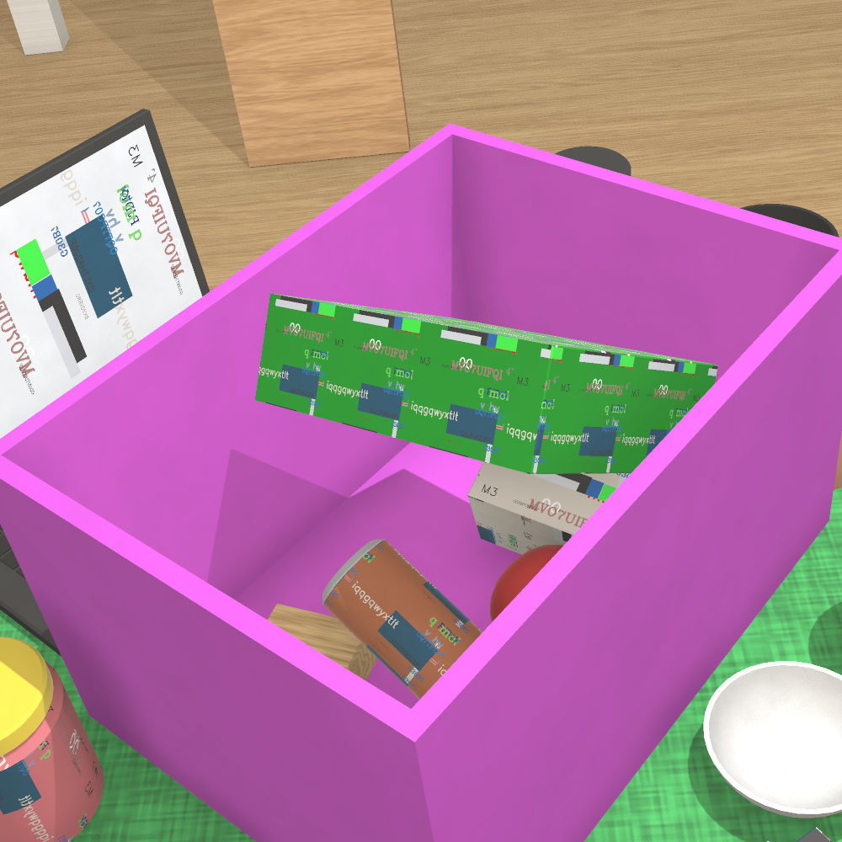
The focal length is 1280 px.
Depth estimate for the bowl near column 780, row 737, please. 73.5 centimetres.
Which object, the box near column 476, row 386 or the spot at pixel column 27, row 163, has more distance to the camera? The spot at pixel column 27, row 163.
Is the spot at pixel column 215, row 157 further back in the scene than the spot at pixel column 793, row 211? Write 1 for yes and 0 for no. 1
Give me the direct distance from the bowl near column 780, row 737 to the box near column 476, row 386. 28.9 centimetres.
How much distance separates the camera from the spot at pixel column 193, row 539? 80.6 centimetres.
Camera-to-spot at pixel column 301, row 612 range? 80.0 centimetres.
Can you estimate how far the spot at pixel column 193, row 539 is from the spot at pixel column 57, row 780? 16.9 centimetres.
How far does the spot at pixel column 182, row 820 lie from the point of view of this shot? 74.1 centimetres.
